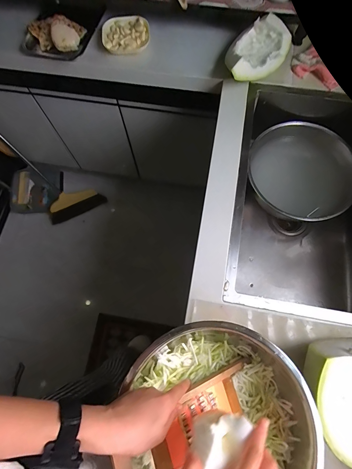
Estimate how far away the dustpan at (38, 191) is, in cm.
145.9
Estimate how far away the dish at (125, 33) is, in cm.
76.3
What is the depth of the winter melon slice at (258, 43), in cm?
68.4
